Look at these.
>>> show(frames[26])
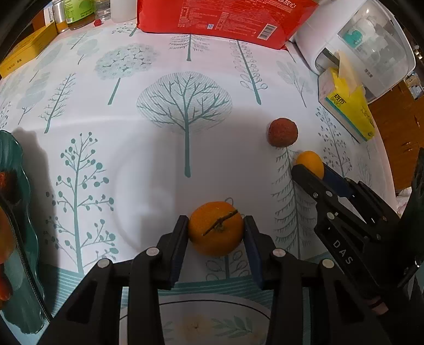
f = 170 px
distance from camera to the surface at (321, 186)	12 centimeters
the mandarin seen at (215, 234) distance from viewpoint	10 centimeters
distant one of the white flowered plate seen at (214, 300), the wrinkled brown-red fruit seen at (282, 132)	the wrinkled brown-red fruit
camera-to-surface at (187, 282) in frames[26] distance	11 centimeters
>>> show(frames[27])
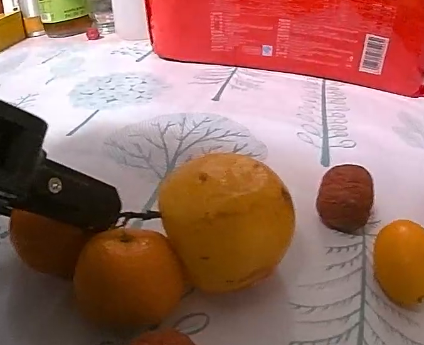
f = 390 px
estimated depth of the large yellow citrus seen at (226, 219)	12 centimeters
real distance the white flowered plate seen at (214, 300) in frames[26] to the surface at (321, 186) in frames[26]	14 centimeters
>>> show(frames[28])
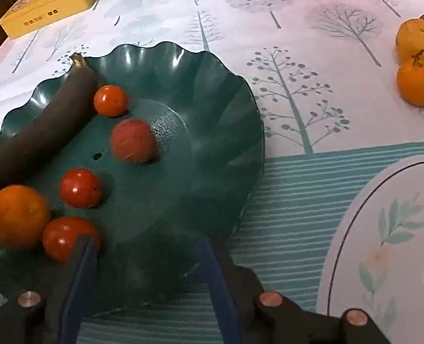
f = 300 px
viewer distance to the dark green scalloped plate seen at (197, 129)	22 centimeters
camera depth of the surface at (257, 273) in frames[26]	7 centimeters
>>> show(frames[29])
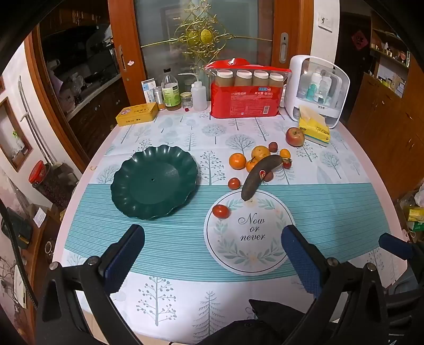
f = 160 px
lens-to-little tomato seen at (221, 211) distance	33 centimeters
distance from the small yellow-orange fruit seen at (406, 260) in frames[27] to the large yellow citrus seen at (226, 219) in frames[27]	8 centimeters
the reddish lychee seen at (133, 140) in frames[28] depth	19 centimeters
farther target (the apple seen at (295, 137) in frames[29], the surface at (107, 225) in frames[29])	the apple seen at (295, 137) in frames[29]
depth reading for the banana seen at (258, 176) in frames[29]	37 centimeters
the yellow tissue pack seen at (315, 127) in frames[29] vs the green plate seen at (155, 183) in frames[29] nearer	the green plate
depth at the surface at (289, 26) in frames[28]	29 centimeters
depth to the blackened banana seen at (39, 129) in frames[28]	21 centimeters
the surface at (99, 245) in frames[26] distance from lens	10 centimeters
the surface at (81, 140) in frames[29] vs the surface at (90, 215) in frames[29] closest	the surface at (90, 215) in frames[29]
